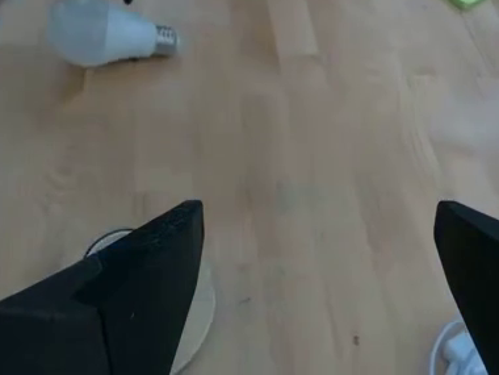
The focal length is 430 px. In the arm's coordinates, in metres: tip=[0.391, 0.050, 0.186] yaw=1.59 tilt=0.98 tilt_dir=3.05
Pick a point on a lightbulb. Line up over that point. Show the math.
Lightbulb: pixel (107, 32)
Spot straight below the gripper: (243, 348)
Offset right in the image ≈ -0.119 m
Offset up in the image ≈ 0.203 m
Image right, in the arm's axes = (cos(yaw), sin(yaw)) = (cos(1.59), sin(1.59)) = (-0.019, 1.000)
Image up, in the arm's axes = (-sin(yaw), cos(yaw)) = (-1.000, -0.019)
Move = offset right * image right + offset up * image up = -0.119 * (-0.019, 1.000) + 0.203 * (-1.000, -0.019) = (-0.201, -0.123) m
New position = tip + move = (0.391, 0.050) + (-0.201, -0.123) = (0.190, -0.073) m
Length of the move = sqrt((-0.201)^2 + (-0.123)^2) = 0.236 m
Lined up already (within 0.02 m)? 0.236 >= 0.02, so no
